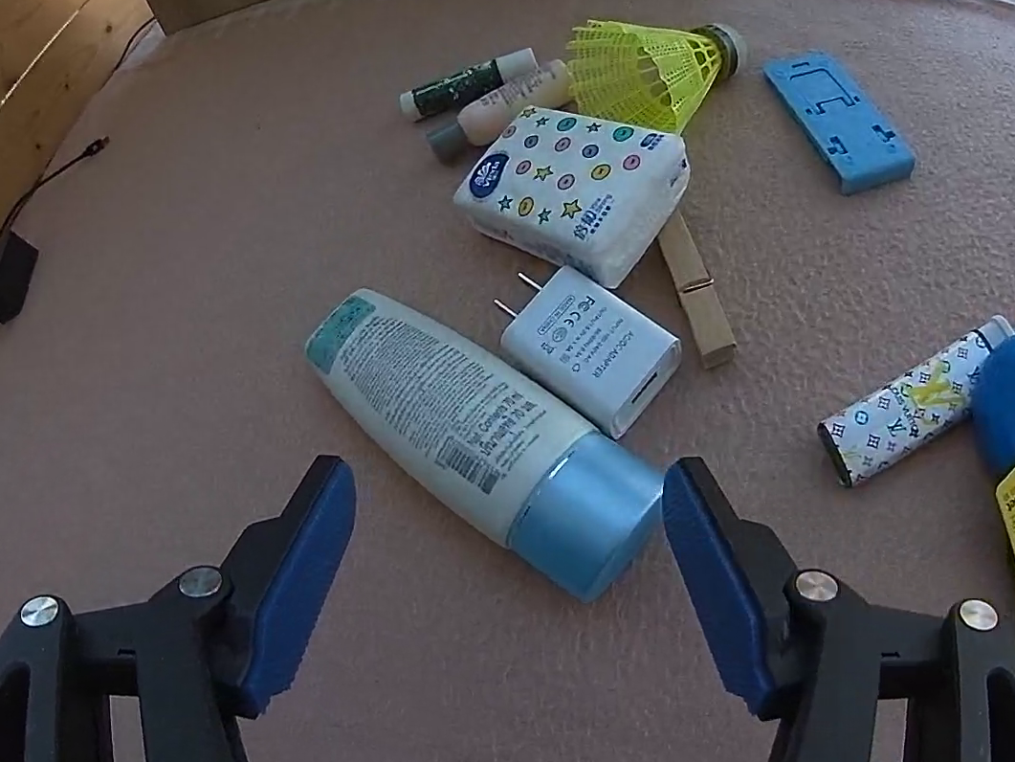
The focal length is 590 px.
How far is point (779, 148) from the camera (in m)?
0.216
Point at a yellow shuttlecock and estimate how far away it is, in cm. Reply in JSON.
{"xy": [633, 74], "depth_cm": 20.2}
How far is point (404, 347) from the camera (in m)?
0.196
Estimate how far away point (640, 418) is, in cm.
18.6
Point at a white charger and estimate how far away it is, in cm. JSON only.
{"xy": [580, 342], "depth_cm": 18.0}
